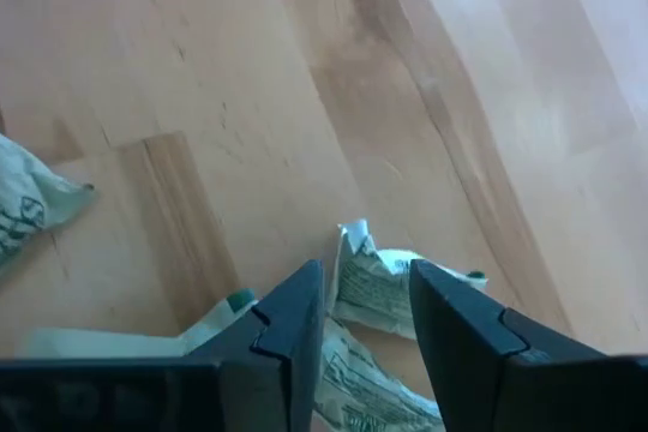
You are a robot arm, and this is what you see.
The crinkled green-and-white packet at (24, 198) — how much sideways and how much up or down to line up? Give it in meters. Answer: left: 0.085, up: 0.027
